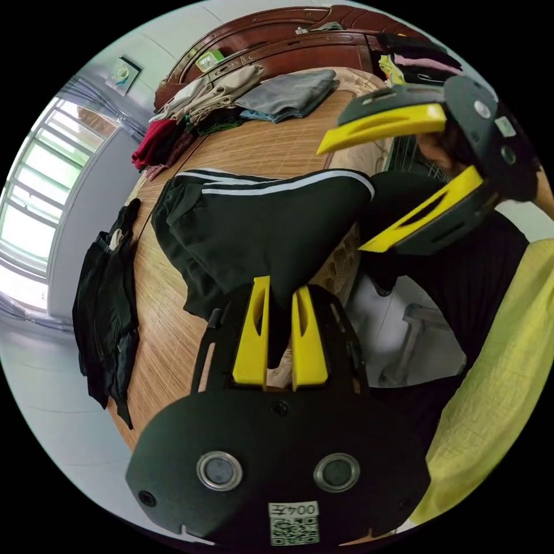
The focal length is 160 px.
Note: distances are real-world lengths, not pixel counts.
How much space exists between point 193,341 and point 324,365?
392 mm

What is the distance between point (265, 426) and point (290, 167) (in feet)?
1.537

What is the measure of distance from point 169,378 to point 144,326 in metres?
0.236

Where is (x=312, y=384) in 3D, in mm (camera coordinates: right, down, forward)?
(14, 43, 61)

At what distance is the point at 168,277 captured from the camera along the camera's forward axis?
0.457m

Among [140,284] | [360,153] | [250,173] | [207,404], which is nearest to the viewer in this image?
[207,404]

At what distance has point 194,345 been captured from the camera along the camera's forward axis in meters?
0.358

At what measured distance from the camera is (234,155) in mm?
483

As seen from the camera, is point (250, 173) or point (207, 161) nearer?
point (250, 173)

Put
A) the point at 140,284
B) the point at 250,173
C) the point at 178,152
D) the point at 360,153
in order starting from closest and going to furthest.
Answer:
the point at 360,153 → the point at 250,173 → the point at 140,284 → the point at 178,152

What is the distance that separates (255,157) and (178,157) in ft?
2.528

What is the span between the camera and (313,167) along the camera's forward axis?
1.092 feet

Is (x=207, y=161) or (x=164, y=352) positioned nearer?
(x=164, y=352)

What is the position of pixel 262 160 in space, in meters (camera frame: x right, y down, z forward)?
(-0.049, -0.370, 0.410)

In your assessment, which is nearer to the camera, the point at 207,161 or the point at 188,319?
the point at 188,319

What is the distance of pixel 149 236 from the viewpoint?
0.593 meters

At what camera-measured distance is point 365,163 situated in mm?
324

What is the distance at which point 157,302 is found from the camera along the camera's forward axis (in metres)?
0.461

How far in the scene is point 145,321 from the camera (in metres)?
0.476

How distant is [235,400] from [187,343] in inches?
15.97

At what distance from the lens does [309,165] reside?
1.110 feet

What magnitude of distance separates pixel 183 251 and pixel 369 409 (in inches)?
18.28

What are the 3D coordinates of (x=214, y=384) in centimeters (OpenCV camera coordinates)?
(-2.7, 4.2, 5.7)
